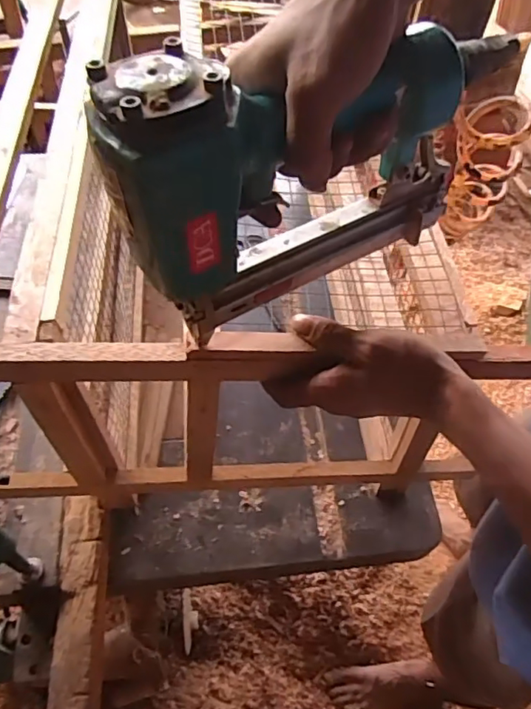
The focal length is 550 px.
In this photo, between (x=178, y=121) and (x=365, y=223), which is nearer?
(x=178, y=121)

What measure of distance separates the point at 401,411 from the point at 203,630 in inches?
38.97

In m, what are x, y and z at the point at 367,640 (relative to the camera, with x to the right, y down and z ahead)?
(0.211, 0.593, 1.108)

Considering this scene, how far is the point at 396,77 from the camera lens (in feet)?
0.954

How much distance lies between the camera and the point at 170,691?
3.605 ft

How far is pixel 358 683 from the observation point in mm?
1083

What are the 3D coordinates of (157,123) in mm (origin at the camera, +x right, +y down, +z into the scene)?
(-42, -91, 222)

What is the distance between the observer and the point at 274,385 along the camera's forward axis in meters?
0.400

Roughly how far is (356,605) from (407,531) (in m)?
0.604

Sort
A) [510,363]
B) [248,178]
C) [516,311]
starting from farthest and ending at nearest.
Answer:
[516,311] > [510,363] > [248,178]

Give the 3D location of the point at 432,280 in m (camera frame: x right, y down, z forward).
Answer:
(0.138, -0.061, 0.453)

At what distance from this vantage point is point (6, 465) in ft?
2.188

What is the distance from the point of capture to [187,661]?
3.773 ft

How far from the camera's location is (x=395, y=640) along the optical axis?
1.124m

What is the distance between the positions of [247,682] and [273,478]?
79.5 centimetres

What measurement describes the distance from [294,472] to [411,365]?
0.235m

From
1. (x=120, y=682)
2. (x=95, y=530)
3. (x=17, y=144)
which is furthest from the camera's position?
(x=120, y=682)

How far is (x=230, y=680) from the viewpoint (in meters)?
1.116

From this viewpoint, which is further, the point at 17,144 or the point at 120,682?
the point at 120,682

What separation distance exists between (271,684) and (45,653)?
2.353 feet

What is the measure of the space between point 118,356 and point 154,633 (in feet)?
2.756

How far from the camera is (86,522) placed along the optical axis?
22.56 inches

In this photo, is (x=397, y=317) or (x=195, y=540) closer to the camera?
(x=397, y=317)
